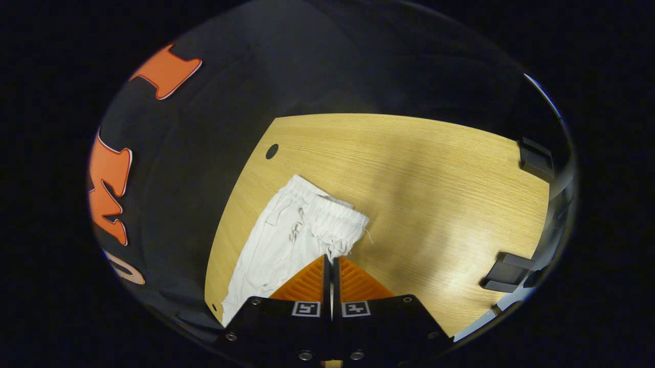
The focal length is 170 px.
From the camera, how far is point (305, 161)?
About 13.9 inches from the camera.
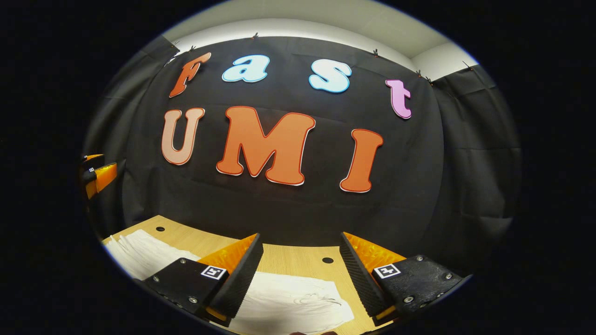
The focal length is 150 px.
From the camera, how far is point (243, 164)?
About 21.7 inches from the camera.
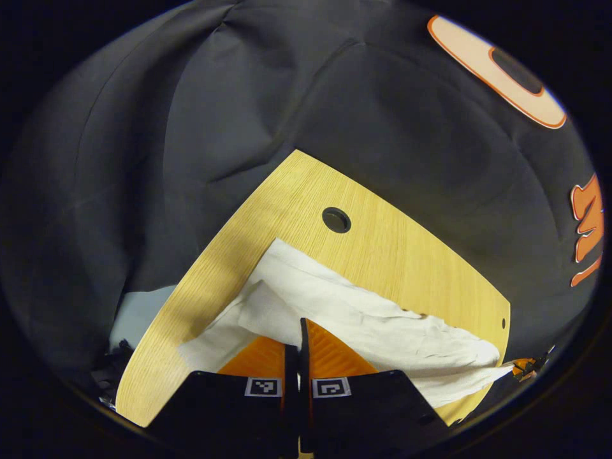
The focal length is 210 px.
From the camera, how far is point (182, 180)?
About 10.0 inches from the camera.
